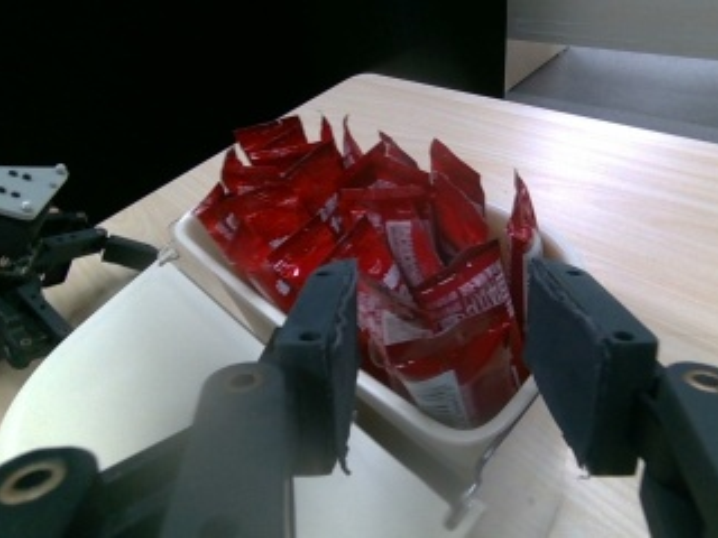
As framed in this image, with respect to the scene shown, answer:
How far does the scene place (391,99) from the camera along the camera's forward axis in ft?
1.87

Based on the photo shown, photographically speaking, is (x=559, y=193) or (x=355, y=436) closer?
(x=355, y=436)

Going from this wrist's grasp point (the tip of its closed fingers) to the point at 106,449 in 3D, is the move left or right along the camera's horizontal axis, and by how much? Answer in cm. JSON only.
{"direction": "left", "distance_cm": 9.8}

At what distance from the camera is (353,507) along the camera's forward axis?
0.12 meters

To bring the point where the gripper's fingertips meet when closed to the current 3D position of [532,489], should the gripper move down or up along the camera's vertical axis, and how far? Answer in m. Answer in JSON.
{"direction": "down", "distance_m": 0.068}

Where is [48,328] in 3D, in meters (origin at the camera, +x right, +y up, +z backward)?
(-0.195, -0.038, -0.324)

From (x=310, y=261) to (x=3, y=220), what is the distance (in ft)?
0.83

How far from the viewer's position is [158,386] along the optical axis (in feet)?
0.56

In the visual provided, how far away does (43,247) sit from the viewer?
36.7 centimetres

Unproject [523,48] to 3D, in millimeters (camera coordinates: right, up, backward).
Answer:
(678, 907, -1940)

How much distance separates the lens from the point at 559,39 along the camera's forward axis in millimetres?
1582

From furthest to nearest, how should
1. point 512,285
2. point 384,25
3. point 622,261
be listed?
point 384,25 > point 622,261 > point 512,285

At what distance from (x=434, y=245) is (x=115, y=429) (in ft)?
0.39

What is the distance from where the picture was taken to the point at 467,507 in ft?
0.35

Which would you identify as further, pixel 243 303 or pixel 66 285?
pixel 66 285

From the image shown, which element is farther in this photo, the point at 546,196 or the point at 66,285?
the point at 66,285

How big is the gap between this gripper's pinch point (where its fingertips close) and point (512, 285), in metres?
0.03

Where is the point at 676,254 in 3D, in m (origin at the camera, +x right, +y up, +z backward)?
(0.205, 0.009, -0.297)

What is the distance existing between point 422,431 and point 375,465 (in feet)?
0.07

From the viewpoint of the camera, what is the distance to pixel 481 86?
1488 millimetres

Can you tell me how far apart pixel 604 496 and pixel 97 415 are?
0.686 ft

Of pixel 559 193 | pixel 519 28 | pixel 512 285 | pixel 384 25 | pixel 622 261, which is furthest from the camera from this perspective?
pixel 519 28

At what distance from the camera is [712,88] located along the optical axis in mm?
1618

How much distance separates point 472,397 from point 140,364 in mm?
126

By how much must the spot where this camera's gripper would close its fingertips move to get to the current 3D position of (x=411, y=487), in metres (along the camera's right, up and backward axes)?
(-0.006, -0.046, -0.004)

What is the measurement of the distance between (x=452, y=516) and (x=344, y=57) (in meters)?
1.40

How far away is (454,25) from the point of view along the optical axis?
1350mm
